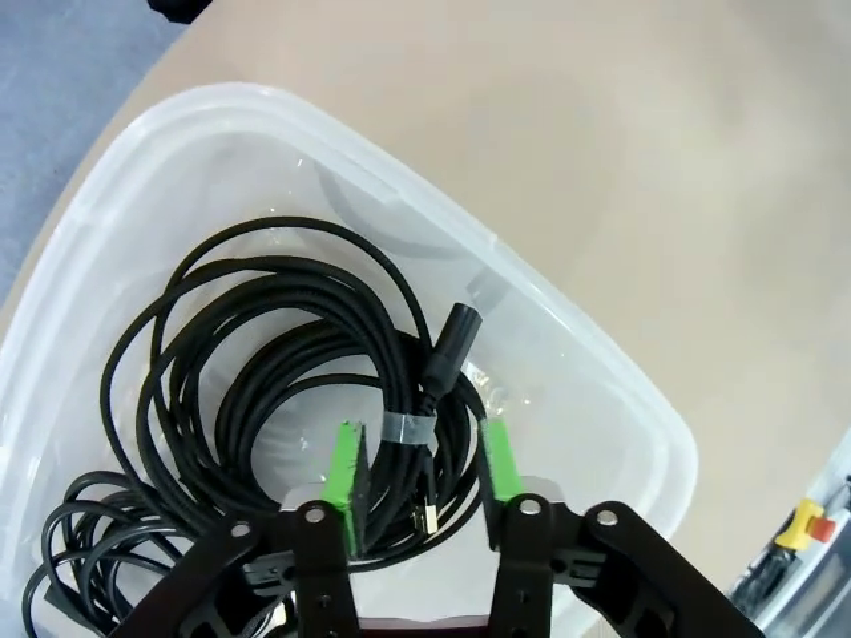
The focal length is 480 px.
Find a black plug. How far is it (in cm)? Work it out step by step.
Position in the image: (452, 340)
Edges: (426, 403), (470, 308)
Apparent size = √((470 - 426)² + (403 - 308)²) = 105 px
Real size ≈ 4.1 cm
Distance from the camera = focal length · real size / apparent size = 480 · 4.1 / 105 = 18.7 cm
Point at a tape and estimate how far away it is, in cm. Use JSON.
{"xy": [408, 428], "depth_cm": 17.9}
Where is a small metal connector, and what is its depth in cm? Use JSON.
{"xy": [428, 512], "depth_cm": 20.5}
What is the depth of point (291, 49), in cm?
19.2
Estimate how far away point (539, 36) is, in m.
0.211
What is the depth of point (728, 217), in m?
0.257
